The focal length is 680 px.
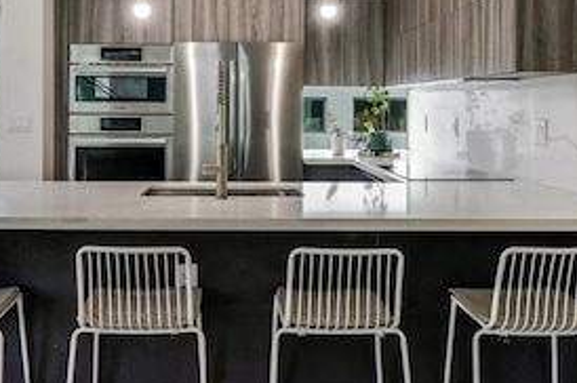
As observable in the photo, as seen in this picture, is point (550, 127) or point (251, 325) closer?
point (251, 325)

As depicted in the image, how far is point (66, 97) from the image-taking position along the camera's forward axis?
4636mm

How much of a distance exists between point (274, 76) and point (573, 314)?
9.31ft

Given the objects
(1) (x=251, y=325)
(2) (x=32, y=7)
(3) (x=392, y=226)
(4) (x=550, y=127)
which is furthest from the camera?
(2) (x=32, y=7)

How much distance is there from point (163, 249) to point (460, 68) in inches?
78.0

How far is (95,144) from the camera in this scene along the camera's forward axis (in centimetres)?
465

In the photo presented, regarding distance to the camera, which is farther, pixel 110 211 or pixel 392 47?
pixel 392 47

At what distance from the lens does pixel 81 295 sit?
2188mm

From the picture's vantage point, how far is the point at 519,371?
280 centimetres

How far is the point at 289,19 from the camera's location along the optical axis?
4734mm

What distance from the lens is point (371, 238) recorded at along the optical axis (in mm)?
2658

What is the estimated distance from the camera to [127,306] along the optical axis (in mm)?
2258

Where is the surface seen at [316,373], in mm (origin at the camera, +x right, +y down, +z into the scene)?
(98, 684, 2742)

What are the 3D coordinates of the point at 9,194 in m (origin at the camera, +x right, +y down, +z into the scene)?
(-1.17, 0.01, 2.78)

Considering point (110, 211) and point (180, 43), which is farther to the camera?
point (180, 43)

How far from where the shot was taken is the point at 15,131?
4401 mm

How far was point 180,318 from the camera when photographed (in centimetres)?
226

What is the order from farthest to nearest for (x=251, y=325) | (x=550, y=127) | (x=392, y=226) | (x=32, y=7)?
1. (x=32, y=7)
2. (x=550, y=127)
3. (x=251, y=325)
4. (x=392, y=226)

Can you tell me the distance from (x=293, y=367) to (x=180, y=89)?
248cm

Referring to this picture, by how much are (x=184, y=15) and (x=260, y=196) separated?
85.6 inches

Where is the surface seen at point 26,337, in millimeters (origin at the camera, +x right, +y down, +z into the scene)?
(-1000, 546, 2600)

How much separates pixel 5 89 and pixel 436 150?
2980 mm

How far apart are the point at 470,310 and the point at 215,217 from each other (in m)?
0.91
